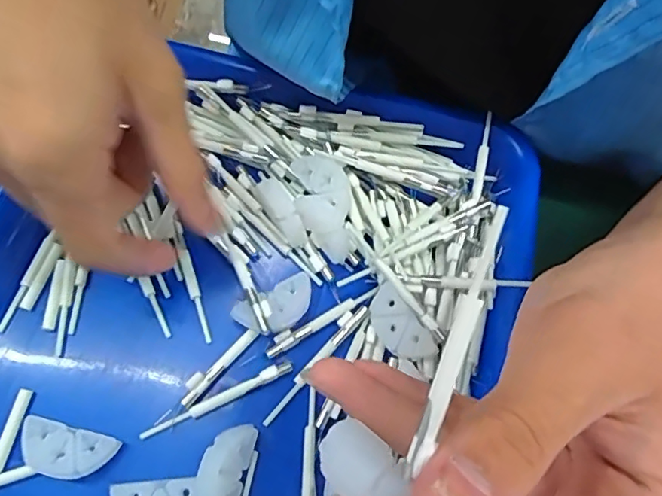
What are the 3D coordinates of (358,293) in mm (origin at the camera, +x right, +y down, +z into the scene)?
(14, 22, 256)

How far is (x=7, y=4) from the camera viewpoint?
15.9cm

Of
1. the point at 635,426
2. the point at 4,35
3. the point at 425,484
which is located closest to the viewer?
the point at 425,484

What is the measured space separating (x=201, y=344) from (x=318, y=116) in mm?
128

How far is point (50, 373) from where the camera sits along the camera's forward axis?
0.782 feet

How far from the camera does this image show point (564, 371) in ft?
0.401

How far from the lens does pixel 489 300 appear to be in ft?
0.788

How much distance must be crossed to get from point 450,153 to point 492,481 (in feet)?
0.662

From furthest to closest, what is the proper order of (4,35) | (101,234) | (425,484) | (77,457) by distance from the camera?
(77,457), (101,234), (4,35), (425,484)

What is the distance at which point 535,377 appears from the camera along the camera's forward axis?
12.2 cm

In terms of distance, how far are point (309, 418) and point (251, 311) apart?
55 mm

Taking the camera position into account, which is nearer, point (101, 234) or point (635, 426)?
point (635, 426)

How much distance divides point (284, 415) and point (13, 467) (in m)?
0.112

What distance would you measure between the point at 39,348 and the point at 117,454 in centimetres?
6.0

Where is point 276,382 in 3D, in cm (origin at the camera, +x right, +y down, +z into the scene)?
(-2.4, 6.1, 24.0)

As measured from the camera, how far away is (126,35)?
177 mm

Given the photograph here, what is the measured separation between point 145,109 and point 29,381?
0.442ft

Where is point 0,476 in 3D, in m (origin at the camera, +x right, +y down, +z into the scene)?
(-0.135, 0.094, 0.218)

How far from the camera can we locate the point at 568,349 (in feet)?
0.410

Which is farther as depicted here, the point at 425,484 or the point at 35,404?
the point at 35,404

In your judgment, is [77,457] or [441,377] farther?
[77,457]

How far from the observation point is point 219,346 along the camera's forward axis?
0.246 metres

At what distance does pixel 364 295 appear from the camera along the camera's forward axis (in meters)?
0.256
